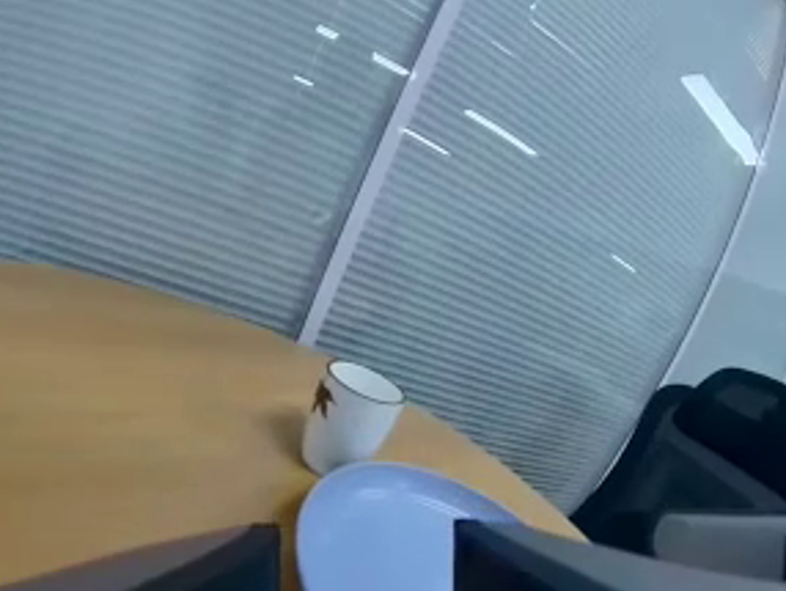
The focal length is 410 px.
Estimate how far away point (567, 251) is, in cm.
83.1
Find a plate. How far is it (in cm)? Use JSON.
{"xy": [375, 529], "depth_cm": 30.5}
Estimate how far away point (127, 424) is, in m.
0.306
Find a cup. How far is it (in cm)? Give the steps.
Pixel: (355, 405)
Endpoints: (312, 407), (385, 439)
Apparent span = √((385 - 312)² + (439 - 407)²) = 80 px
Physical span ≈ 6.9 cm
Distance from the camera = focal length · physical span / apparent span = 410 · 6.9 / 80 = 35.4 cm
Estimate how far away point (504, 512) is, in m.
0.350
